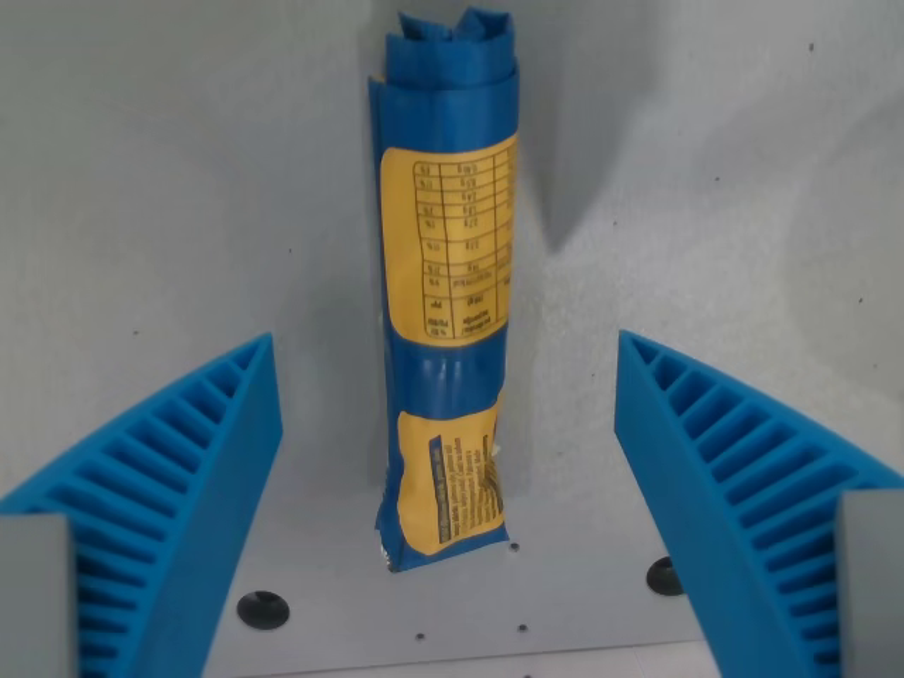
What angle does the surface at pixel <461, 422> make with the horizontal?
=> 13 degrees
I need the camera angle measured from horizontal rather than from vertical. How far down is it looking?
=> 63 degrees
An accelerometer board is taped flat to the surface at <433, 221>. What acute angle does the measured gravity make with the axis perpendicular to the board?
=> 19 degrees
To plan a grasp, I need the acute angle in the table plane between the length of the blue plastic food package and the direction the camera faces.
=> 2 degrees
